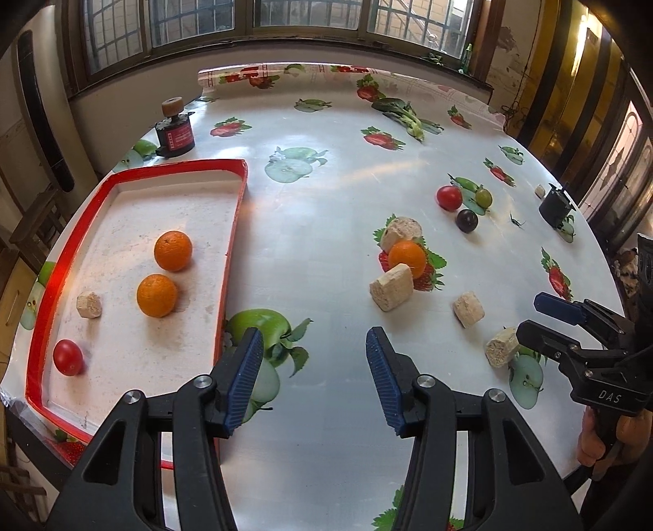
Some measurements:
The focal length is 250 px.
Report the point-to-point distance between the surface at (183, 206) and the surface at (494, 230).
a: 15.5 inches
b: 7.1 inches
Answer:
a
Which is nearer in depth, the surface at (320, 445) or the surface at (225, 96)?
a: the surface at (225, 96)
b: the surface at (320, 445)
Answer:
b
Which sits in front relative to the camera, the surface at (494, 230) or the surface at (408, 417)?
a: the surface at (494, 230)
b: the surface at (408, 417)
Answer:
b
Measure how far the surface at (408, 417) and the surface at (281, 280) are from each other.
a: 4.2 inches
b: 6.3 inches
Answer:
b
